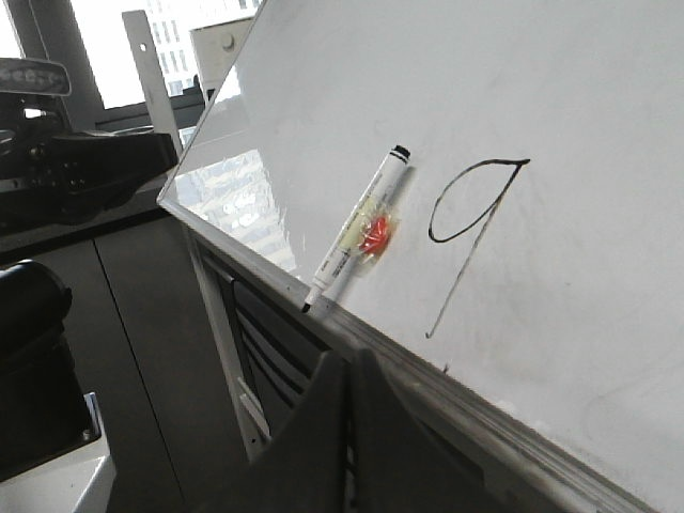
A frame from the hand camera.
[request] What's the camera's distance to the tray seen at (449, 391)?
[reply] 27.7 cm or so.
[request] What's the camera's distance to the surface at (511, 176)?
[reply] 31.8 cm or so.
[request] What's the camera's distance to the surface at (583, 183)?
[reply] 28.0 cm or so.
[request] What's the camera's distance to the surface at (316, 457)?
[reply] 7.2 cm or so.
